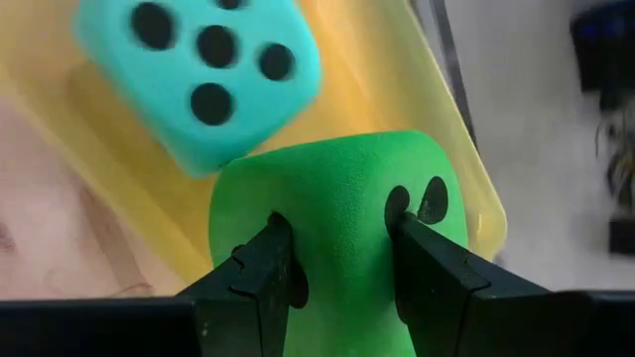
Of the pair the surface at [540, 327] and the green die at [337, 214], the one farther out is the green die at [337, 214].
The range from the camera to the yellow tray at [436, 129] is 0.229 m.
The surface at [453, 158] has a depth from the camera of 0.231 m.
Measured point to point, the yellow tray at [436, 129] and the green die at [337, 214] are 0.170 m apart.
